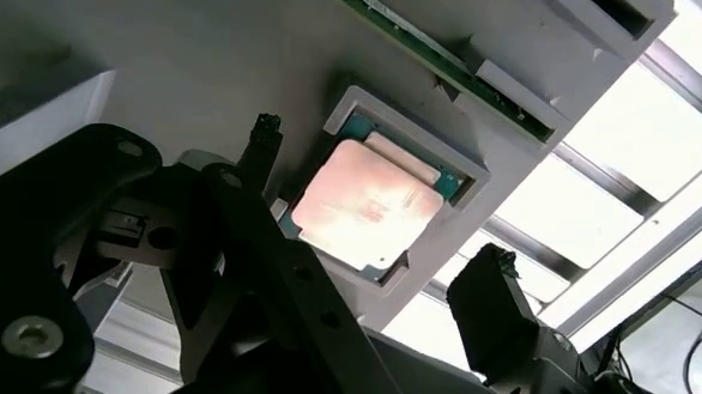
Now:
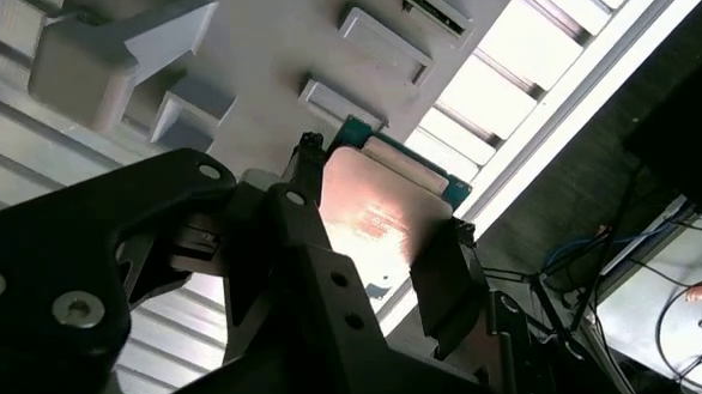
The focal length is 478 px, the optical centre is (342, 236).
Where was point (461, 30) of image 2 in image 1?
[547, 132]
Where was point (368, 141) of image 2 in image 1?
moved
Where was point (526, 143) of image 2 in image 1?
[618, 274]
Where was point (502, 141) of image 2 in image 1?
[582, 271]
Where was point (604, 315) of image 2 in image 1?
[627, 351]
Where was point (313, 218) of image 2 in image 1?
on the gripper
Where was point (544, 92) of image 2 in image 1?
[657, 204]
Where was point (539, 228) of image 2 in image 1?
hidden
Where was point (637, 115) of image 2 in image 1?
hidden
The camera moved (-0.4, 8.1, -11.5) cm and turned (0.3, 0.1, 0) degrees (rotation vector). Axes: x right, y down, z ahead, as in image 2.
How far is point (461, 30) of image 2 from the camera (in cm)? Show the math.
Same point in image 1: (547, 132)
Lens distortion: small
With the camera's turn undone = (547, 132) rotated by (-0.3, -0.1, 0) degrees = (546, 135)
Disparity in y = 135 - 30 = 105 px
Pixels from centre = 135 - 236 = -101 px
Depth = (focal length × move down - pixels from centre × move ahead) / disparity = (478 × 8.1 - (-101) × (-11.5)) / 105 = (3871.8 - 1161.5) / 105 = 2710.3 / 105 = 25.8 cm
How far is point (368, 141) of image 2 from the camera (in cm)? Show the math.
Same point in image 1: it moved, so can't triangulate
Estimated depth ≈ 13.4 cm
